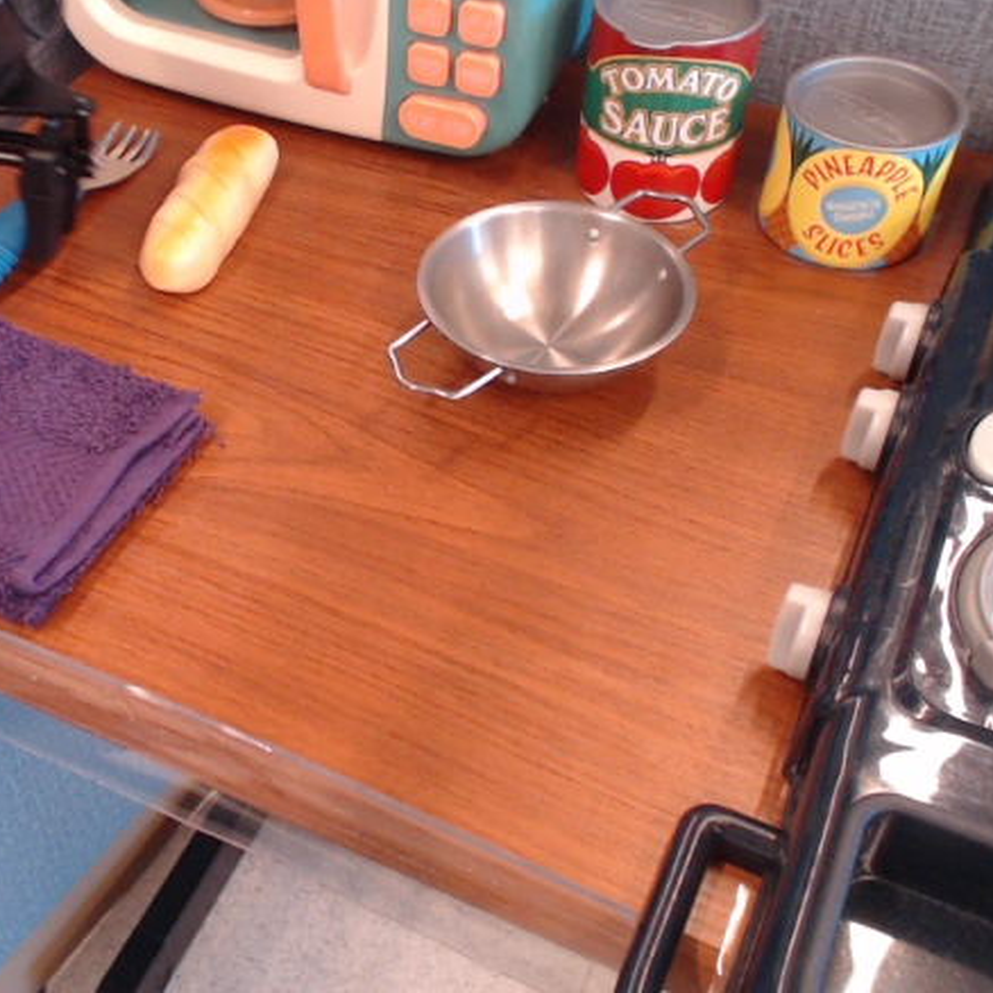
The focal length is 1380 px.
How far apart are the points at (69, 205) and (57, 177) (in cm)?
3.5
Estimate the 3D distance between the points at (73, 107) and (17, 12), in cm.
4.8
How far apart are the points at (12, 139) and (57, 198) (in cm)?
2.8
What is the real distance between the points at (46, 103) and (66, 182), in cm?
3.2
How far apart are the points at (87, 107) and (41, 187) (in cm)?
3.6
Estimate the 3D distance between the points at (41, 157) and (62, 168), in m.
0.010
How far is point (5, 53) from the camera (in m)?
0.513
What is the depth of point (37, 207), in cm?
52.4
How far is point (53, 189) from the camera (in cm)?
51.7
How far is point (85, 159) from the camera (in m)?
0.517
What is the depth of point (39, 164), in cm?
51.0
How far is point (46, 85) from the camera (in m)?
0.515
